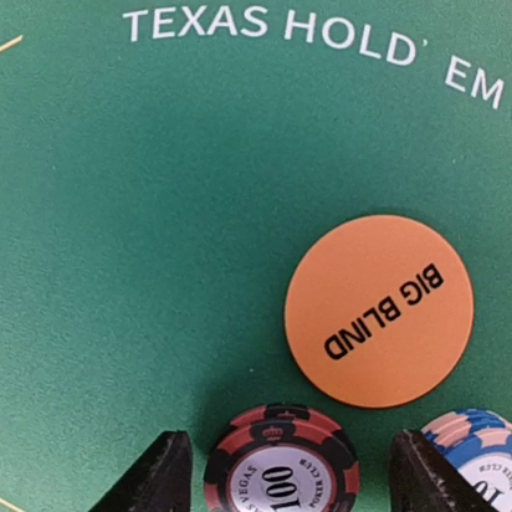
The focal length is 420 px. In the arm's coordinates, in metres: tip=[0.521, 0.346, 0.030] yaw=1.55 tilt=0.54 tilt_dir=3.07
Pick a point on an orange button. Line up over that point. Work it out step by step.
Orange button: pixel (380, 292)
Spot straight below the gripper: (290, 454)
Error right in the image ≈ 0.023 m
Error up in the image ≈ 0.040 m
Image right, in the arm's axes = (cos(yaw), sin(yaw)) = (cos(1.55), sin(1.55)) = (0.021, 1.000)
Image up, in the arm's axes = (-sin(yaw), cos(yaw)) = (-1.000, 0.021)
Move = error right · image right + error up · image up = 0.023 · (0.021, 1.000) + 0.040 · (-1.000, 0.021) = (-0.040, 0.024) m
New position = tip + move = (0.521, 0.346) + (-0.040, 0.024) = (0.481, 0.370) m
Length of the move = √((-0.040)² + 0.024²) = 0.047 m
Lined up before the move (within 0.02 m)? 0.047 ≥ 0.02, so no
